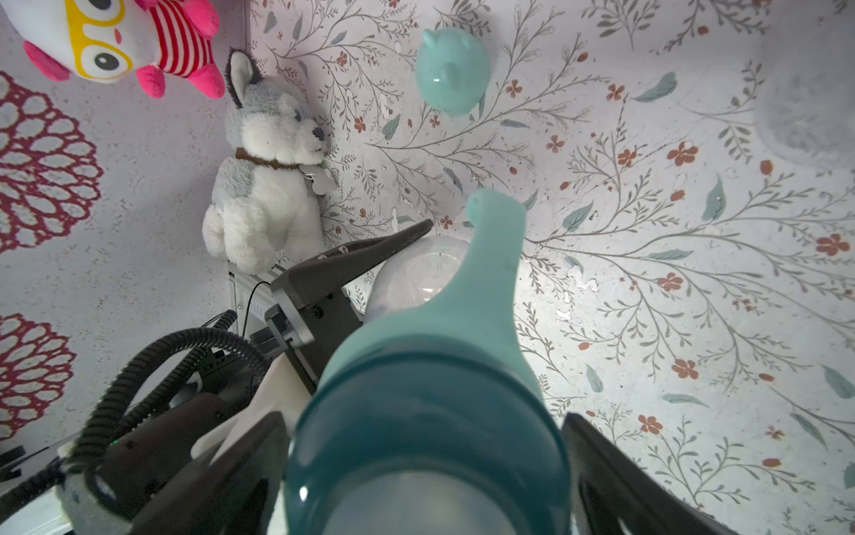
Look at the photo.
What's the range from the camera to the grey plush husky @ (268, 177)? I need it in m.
Around 0.37 metres
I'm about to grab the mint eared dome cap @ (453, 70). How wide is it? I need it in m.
Around 0.07 metres
